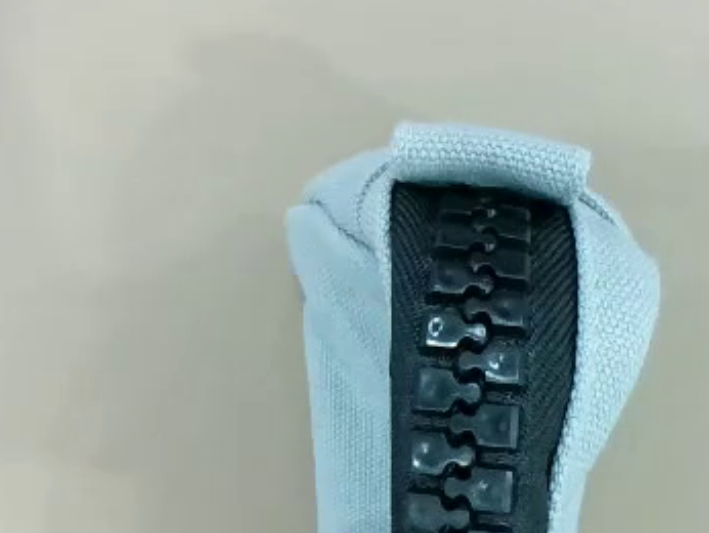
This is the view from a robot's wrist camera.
<question>Give me the depth of the grey pouch at 603,341. (in centimeters) Answer in a sentence.</question>
<answer>The camera is 10.2 cm from the grey pouch at 603,341.</answer>
<question>In the actual world, the surface at 138,333 is how far from the grey pouch at 603,341 in centimeters? Tell me briefly.</question>
<answer>Best guess: 12.6 cm.</answer>
<question>depth from camera for the surface at 447,404
(in centimeters) Tell me briefly.</question>
<answer>Somewhere near 8.5 cm.</answer>
<question>How far apart are the surface at 312,87 and the surface at 5,74 in real space, point to point in centimeters? Tell me briefly.</question>
<answer>~8.7 cm</answer>
<question>How far back from the lens is the surface at 490,83 in centimeters? Tell me briefly.</question>
<answer>Approximately 17.2 cm.</answer>
<question>How far back from the lens is the surface at 5,74 in centimeters? Tell me briefly.</question>
<answer>About 18.5 cm from the camera.</answer>
<question>Estimate the distance that separates the surface at 146,476 and the surface at 490,83. (in centimeters) Tell me briefly.</question>
<answer>Best guess: 13.4 cm.</answer>
